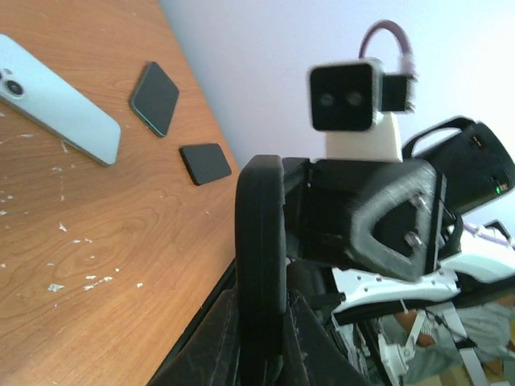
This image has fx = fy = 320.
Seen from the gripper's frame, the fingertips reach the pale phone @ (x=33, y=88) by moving 8.5 inches to the left, 1.5 inches up and 9.4 inches forward.
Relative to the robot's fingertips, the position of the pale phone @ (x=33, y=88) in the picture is higher.
